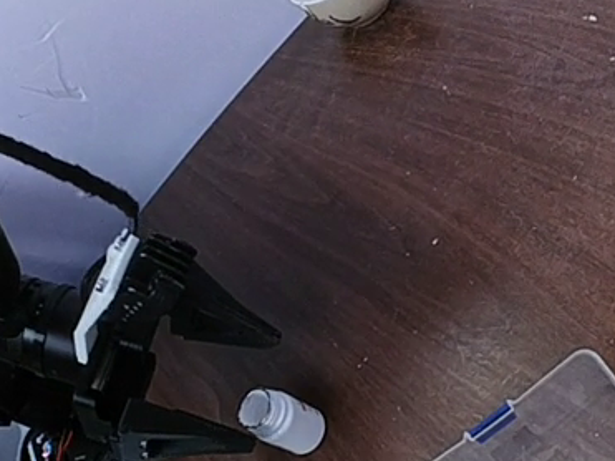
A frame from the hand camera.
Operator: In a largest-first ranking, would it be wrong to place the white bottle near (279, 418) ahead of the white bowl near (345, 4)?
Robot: Yes
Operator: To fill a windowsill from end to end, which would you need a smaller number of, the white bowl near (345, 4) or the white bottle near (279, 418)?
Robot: The white bowl
